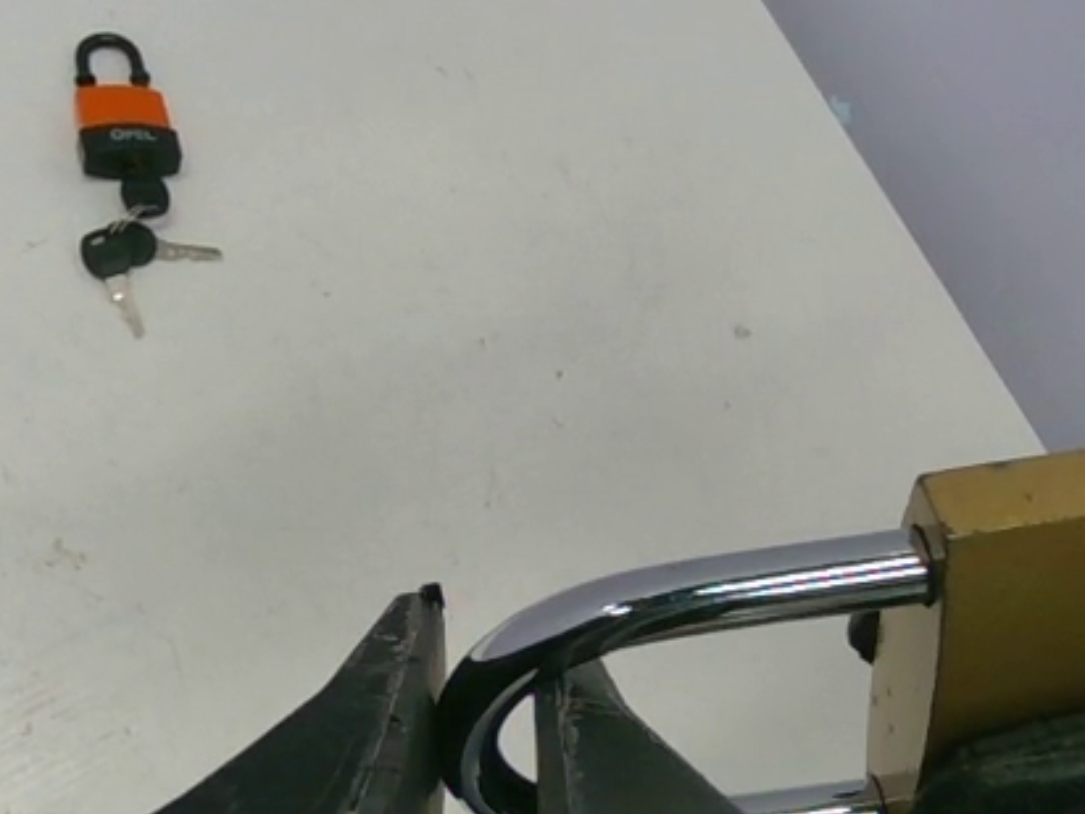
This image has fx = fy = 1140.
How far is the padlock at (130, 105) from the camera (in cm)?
51.9
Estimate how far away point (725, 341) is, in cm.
68.1
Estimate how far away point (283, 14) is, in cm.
63.0
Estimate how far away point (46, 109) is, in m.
0.55
